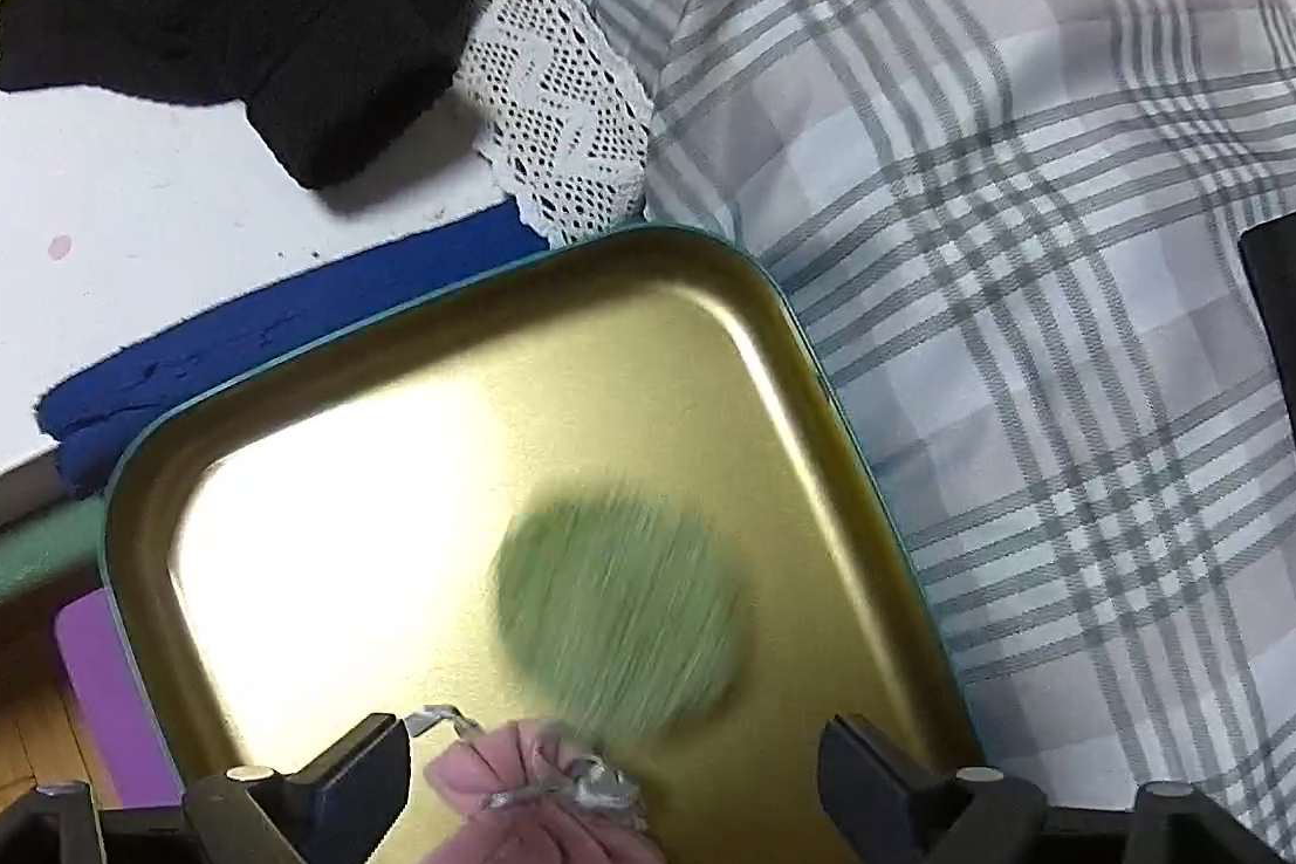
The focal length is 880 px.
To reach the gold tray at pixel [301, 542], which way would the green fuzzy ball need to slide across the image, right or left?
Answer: Left
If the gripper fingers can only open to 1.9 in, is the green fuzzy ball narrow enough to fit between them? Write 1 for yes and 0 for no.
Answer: 0
